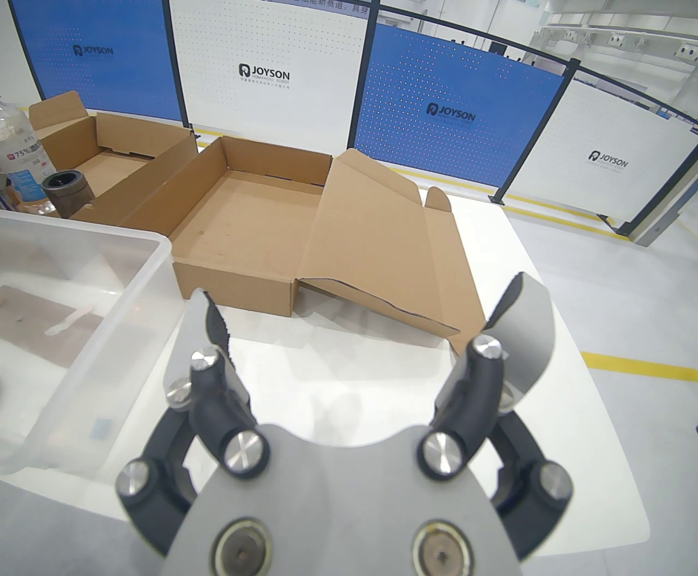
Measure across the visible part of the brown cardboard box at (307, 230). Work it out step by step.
True size ≈ 48.2 cm
Edge pixels: (146, 198), (467, 263)
Size in the image = √((467 - 146)² + (263 - 198)²) = 328 px
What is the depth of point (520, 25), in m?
2.075
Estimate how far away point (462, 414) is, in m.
0.068
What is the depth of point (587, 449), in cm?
26.5
